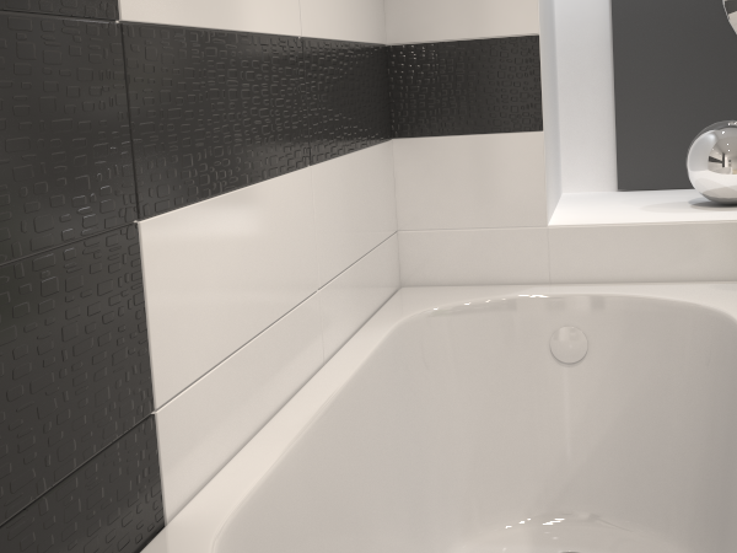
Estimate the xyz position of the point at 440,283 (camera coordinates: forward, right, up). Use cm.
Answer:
(331, 22, -2)

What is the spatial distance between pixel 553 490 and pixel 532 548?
0.21 meters

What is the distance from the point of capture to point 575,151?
398 centimetres

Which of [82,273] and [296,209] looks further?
[296,209]

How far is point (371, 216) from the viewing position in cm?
297

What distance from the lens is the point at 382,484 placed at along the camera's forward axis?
98.3 inches

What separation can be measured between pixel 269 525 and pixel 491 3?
1862 millimetres

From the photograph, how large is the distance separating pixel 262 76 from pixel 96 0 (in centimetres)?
68

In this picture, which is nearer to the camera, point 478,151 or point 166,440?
point 166,440

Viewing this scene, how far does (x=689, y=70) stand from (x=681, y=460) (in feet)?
5.03

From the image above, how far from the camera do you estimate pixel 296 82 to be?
7.57ft

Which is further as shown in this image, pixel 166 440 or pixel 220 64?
pixel 220 64

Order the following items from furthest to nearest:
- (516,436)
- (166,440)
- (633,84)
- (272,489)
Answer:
1. (633,84)
2. (516,436)
3. (272,489)
4. (166,440)

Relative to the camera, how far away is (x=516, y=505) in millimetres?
3110

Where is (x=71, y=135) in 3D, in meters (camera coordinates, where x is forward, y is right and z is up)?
(1.36, -0.37, 0.18)

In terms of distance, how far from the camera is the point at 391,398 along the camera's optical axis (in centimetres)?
267

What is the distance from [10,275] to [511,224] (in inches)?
85.7

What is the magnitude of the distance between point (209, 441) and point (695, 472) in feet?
5.09

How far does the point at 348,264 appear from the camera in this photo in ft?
8.90

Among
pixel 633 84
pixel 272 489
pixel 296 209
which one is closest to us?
pixel 272 489

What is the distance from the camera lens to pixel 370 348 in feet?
8.50

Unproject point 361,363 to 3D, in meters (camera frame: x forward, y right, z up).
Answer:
(2.47, -0.02, -0.19)

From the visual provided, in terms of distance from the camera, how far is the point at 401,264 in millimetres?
3324
